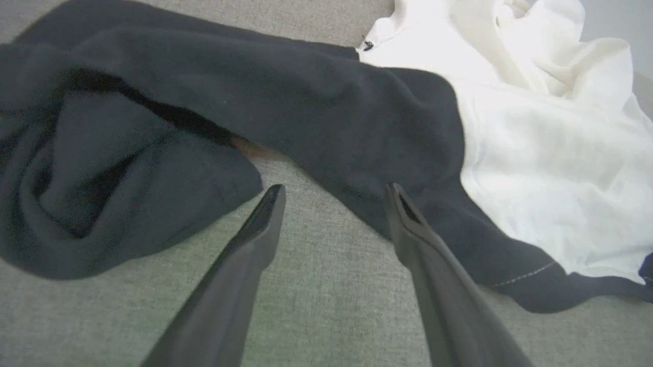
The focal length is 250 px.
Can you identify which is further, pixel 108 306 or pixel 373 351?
pixel 373 351

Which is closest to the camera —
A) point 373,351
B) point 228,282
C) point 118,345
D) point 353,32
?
point 228,282

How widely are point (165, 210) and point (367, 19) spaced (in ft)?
0.663

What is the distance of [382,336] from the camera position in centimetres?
12.1

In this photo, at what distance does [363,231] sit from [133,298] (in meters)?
0.107

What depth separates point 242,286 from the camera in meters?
0.069

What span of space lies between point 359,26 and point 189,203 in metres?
0.181

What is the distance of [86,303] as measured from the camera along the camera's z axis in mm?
96

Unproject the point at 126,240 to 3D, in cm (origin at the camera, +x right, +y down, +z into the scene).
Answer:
(-8.0, 2.6, 10.0)

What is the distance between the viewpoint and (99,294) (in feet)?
0.322

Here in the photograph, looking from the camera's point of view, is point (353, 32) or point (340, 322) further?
point (353, 32)

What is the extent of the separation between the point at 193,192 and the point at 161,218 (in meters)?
0.016

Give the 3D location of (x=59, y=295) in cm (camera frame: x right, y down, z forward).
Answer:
(-10.6, 4.8, 9.5)

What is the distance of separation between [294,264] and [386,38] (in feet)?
0.549

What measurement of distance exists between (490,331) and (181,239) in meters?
0.117

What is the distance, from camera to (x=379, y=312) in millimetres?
124

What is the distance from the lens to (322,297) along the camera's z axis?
11.9cm

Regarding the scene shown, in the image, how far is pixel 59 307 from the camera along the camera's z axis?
9.3 cm

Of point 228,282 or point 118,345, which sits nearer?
point 228,282

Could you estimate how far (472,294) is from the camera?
0.199ft

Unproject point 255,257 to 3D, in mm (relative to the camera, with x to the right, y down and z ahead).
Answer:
(-22, 26, 79)

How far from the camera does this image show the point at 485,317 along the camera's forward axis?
2.20 inches

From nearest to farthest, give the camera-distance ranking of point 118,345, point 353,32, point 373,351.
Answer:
point 118,345 < point 373,351 < point 353,32
